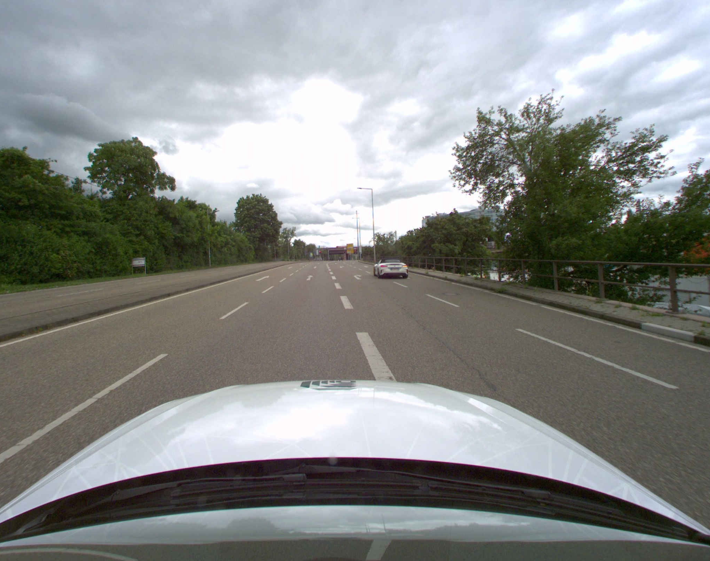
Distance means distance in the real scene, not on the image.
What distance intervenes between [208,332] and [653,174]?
17629mm

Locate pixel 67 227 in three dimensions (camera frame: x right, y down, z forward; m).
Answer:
(-20.24, -3.65, 21.79)

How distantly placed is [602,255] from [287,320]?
12339mm

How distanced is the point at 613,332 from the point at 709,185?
837 cm

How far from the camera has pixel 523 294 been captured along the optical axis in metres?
11.9

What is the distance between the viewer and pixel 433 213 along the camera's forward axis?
101ft

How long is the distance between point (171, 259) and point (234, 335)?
33.2 meters

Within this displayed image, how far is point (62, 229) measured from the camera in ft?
68.4

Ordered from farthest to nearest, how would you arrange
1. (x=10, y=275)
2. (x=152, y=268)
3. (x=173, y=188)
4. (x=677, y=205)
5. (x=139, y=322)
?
1. (x=173, y=188)
2. (x=152, y=268)
3. (x=10, y=275)
4. (x=677, y=205)
5. (x=139, y=322)

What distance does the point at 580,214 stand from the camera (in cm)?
1258

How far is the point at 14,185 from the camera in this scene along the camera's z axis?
1783cm

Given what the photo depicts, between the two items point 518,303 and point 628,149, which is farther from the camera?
point 628,149

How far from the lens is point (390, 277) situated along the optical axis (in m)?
22.6

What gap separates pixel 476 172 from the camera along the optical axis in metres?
15.3

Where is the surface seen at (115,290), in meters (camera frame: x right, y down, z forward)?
(-11.72, 0.50, 15.56)

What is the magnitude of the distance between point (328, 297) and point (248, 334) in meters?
6.09

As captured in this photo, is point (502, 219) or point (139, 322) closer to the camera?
point (139, 322)

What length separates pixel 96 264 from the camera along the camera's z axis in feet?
73.9

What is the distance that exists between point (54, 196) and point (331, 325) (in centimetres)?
2286

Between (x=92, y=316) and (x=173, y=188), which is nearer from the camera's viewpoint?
(x=92, y=316)

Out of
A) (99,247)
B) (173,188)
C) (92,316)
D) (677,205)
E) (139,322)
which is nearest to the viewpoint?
(139,322)

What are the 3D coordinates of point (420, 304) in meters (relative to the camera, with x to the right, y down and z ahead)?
(1.91, 0.70, 10.52)

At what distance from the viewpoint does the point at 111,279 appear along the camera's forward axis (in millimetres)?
22787
